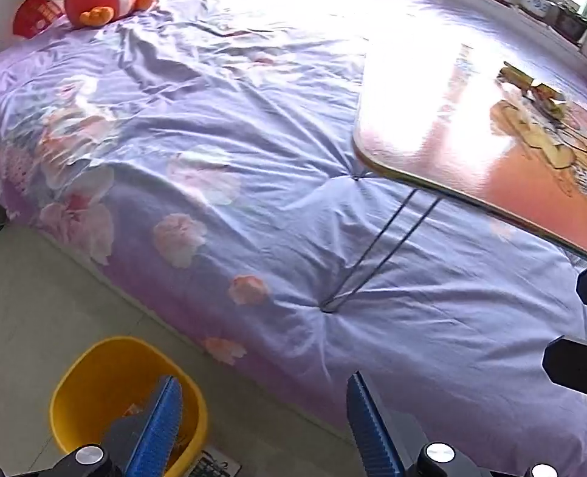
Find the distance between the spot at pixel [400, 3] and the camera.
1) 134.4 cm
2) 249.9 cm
1
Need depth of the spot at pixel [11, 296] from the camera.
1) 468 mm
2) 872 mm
2
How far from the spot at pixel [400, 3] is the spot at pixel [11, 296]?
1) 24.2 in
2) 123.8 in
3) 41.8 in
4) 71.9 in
4
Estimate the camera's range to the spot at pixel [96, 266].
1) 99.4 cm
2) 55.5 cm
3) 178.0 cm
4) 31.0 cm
2
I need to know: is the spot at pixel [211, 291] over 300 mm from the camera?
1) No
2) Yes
2
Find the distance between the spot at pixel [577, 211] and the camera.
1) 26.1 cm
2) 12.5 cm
1
